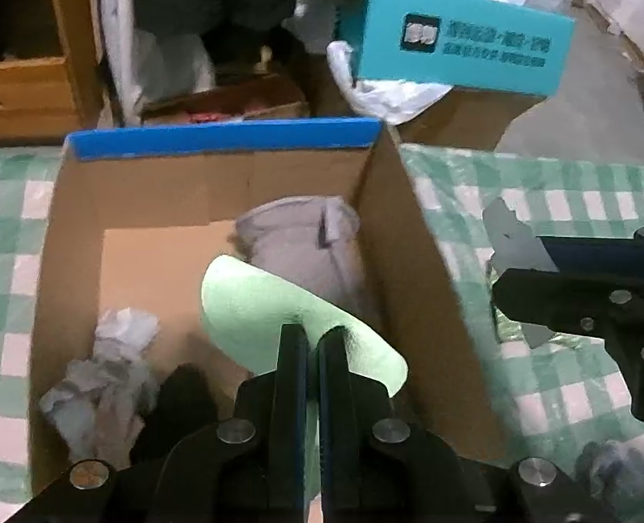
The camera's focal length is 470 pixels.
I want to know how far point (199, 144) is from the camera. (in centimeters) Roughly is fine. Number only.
31
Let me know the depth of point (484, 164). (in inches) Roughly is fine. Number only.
18
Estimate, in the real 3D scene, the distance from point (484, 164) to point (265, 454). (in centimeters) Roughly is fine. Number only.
43
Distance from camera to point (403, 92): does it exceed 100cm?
No.
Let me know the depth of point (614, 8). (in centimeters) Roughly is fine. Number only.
151
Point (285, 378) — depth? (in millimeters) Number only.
100
